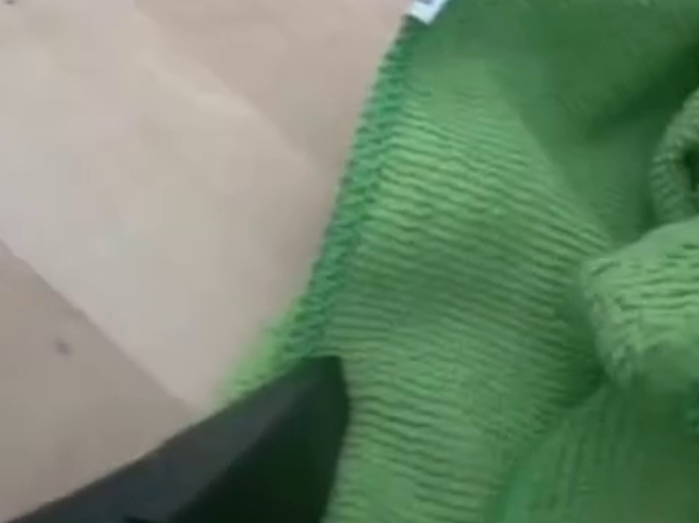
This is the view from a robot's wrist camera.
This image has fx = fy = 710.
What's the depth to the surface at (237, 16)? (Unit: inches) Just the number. 5.1
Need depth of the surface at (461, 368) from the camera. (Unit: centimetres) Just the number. 11.2
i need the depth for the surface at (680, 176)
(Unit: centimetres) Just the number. 11.7
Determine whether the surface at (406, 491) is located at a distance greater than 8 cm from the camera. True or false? True
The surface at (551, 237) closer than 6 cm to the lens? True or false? False
